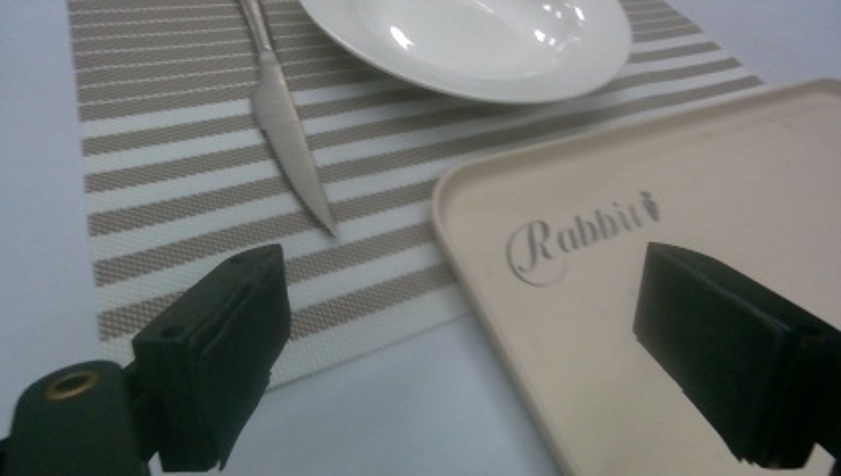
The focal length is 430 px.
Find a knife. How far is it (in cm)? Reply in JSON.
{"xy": [276, 114], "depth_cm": 22.3}
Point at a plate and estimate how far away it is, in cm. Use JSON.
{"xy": [518, 52], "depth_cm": 28.2}
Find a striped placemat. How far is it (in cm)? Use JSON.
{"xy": [191, 199], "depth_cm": 18.8}
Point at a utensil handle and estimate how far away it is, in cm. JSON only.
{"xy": [264, 36], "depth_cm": 25.3}
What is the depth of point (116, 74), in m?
0.217
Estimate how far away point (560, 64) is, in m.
0.260
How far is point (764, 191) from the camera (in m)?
0.258
